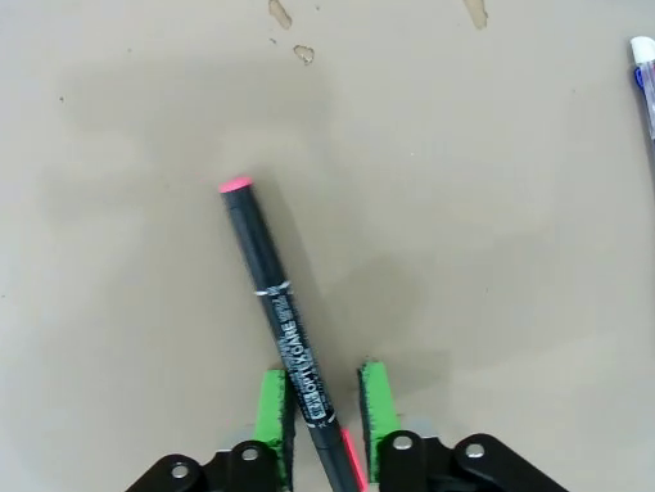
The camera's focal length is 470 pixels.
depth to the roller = not in the image
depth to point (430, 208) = 14 cm
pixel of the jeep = jeep not visible
